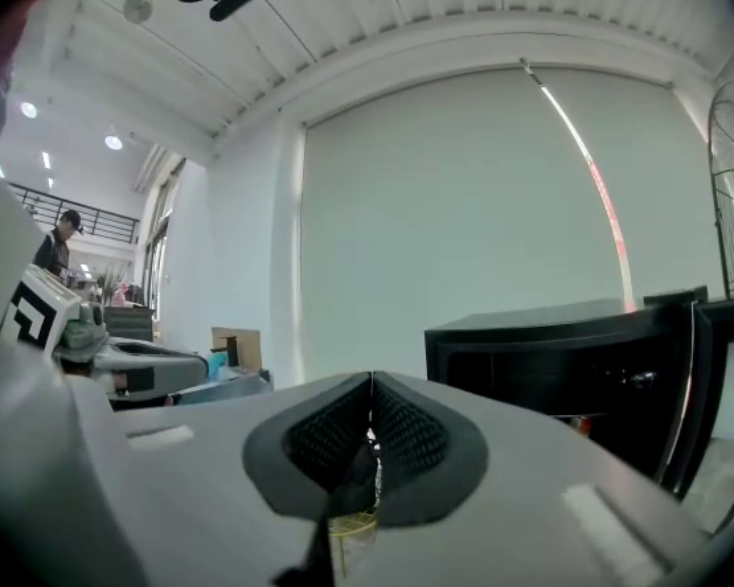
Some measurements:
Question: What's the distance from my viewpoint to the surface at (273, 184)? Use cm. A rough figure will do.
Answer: 112cm, roughly.

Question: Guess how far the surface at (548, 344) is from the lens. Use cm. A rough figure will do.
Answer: 21cm.

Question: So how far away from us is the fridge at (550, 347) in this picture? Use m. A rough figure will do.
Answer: It's roughly 0.21m from the lens.

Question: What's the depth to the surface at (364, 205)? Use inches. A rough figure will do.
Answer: Somewhere near 42in.

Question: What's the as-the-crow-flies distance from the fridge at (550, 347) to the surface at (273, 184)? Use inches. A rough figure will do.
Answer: Just about 59in.

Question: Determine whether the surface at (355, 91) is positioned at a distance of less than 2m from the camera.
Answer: Yep

